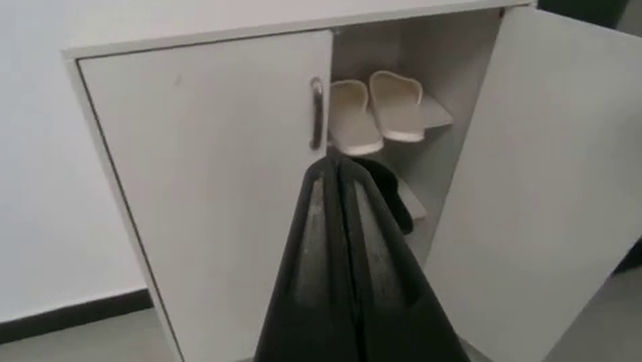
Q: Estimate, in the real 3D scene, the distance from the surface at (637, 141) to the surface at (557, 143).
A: Approximately 91 millimeters
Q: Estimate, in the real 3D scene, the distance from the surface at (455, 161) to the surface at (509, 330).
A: Approximately 333 millimeters
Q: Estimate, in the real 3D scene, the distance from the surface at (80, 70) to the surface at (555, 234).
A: Approximately 659 millimeters
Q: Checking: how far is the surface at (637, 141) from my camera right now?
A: Approximately 538 millimeters
